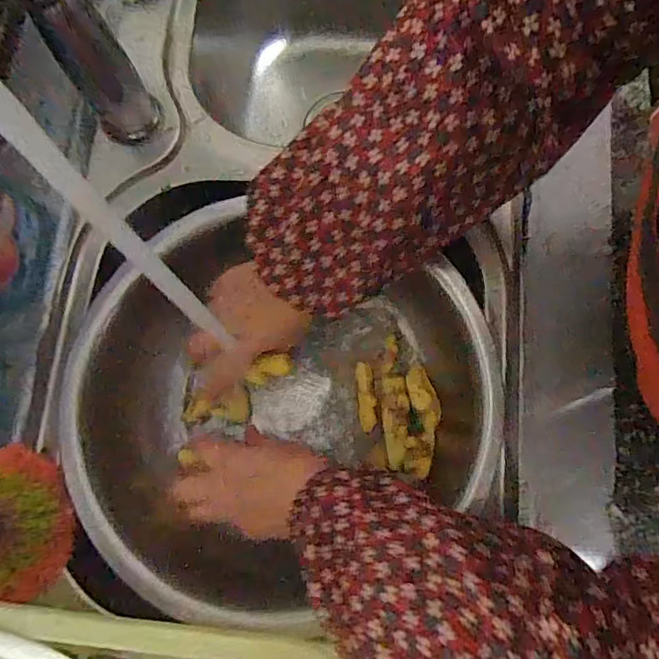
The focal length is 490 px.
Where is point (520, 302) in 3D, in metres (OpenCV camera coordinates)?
(0.158, -0.022, 0.399)

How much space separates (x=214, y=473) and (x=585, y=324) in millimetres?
316

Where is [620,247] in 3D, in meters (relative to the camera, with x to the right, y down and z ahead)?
(0.233, -0.065, 0.381)

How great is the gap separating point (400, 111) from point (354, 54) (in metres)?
0.44

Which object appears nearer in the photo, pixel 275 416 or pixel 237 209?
pixel 237 209

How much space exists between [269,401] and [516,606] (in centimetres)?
31.9

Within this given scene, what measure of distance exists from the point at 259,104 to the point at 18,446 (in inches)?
18.61

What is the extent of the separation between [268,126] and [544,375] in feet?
1.51

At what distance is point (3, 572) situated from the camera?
368 millimetres

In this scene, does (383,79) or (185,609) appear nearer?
(383,79)

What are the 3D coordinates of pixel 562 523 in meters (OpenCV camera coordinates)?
(0.169, 0.141, 0.348)

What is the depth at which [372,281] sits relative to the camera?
0.34 m

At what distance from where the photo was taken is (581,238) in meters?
0.39

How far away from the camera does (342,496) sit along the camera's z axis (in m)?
0.32

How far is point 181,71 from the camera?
46.2 cm

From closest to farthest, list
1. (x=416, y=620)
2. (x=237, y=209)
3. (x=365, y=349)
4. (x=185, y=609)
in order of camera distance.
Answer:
(x=416, y=620) < (x=185, y=609) < (x=237, y=209) < (x=365, y=349)

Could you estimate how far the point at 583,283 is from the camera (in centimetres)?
38.8

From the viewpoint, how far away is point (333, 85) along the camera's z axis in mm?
649

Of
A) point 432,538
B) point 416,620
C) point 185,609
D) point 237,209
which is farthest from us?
point 237,209

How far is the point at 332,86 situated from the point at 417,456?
487 millimetres

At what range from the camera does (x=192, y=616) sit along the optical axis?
373mm

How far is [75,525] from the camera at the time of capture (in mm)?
388
